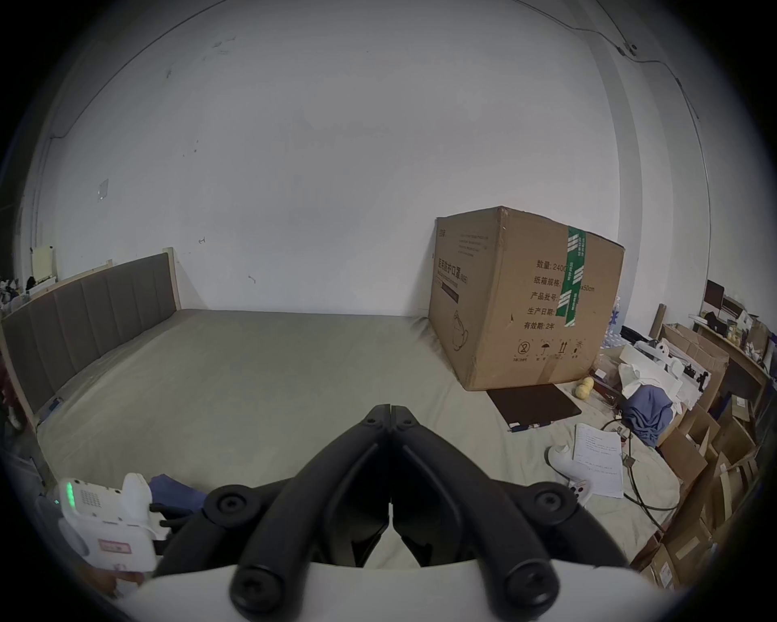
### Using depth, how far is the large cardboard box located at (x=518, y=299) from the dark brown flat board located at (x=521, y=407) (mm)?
~294 mm

